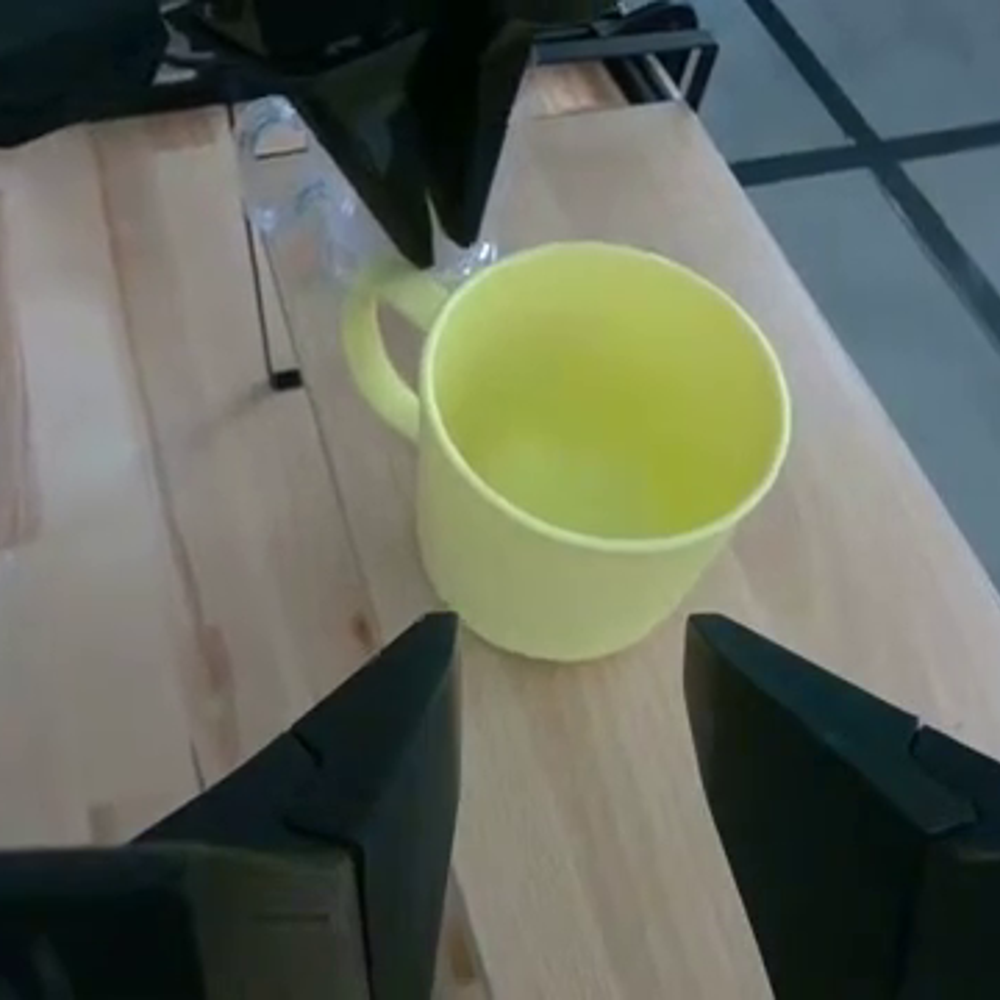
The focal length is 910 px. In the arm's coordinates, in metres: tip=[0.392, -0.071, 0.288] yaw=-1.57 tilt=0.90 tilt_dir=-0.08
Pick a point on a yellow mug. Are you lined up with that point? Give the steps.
Yellow mug: at (598, 415)
Where the gripper would land if lowered vertically: (488, 855)
Gap right in the image ≈ 0.027 m
Gap up in the image ≈ 0.116 m
Image right, in the arm's axes = (cos(yaw), sin(yaw)) = (cos(-1.57), sin(-1.57)) = (0.001, -1.000)
Image up, in the arm's axes = (-sin(yaw), cos(yaw)) = (1.000, 0.001)
Move = gap right * image right + gap up * image up = 0.027 * (0.001, -1.000) + 0.116 * (1.000, 0.001) = (0.116, -0.027) m
Goal = tip + move = (0.392, -0.071) + (0.116, -0.027) = (0.508, -0.098) m
Distance to move = sqrt(0.116^2 + (-0.027)^2) = 0.119 m
Lined up (within 0.02 m)? 0.119 >= 0.02, so no
